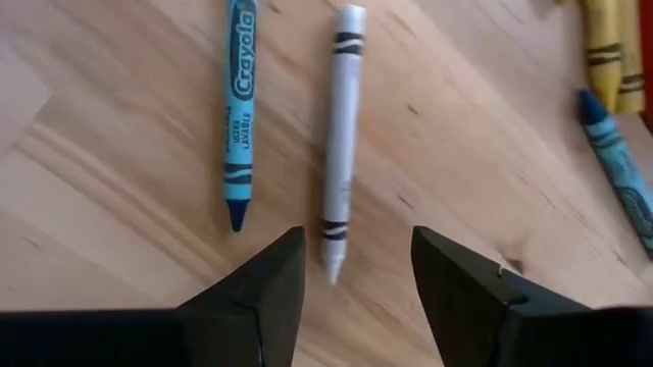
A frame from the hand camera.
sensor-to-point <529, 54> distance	124 mm
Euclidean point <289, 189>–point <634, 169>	141 mm
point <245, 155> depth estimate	108 mm
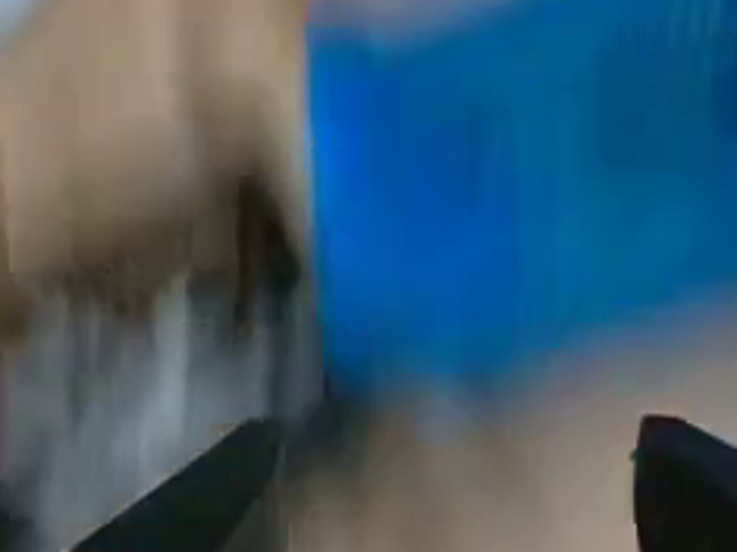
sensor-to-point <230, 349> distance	305 mm
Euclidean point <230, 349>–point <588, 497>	113 mm
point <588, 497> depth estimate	263 mm
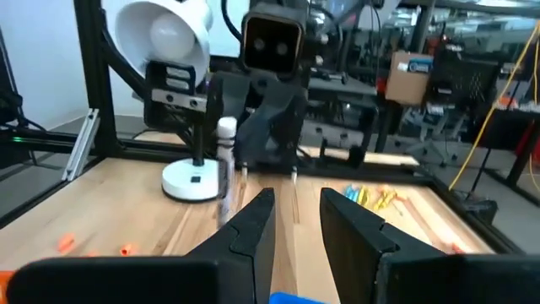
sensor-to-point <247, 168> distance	603 mm
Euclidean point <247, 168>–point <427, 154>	3118 mm
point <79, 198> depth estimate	450 mm
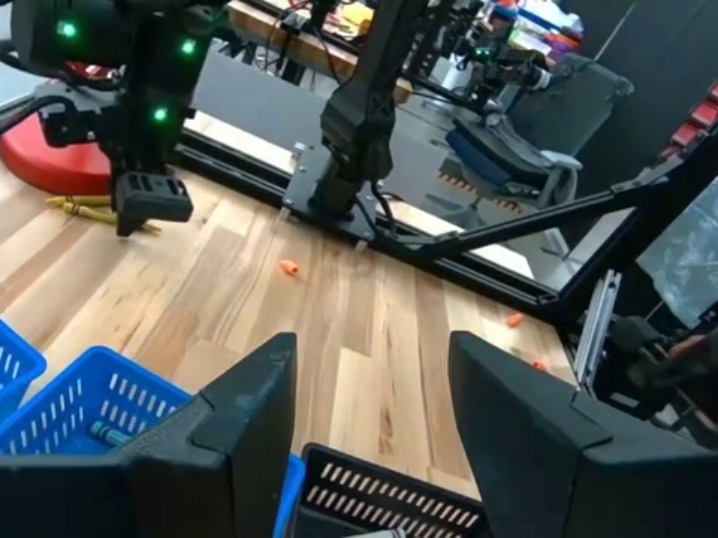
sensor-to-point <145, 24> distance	347 mm
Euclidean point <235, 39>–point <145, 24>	1318 mm
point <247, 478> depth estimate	65 mm
